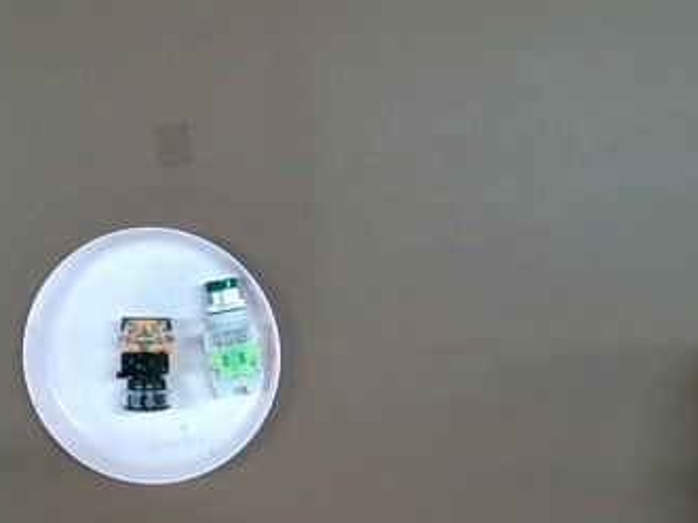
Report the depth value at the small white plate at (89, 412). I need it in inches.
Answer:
22.7 inches
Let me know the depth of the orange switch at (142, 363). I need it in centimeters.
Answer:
56.1 centimeters
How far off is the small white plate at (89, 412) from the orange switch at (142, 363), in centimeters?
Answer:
6.1 centimeters
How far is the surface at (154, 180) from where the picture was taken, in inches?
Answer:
23.0 inches
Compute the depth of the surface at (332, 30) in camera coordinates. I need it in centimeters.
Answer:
59.9 centimeters
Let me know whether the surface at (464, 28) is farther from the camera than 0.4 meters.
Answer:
yes
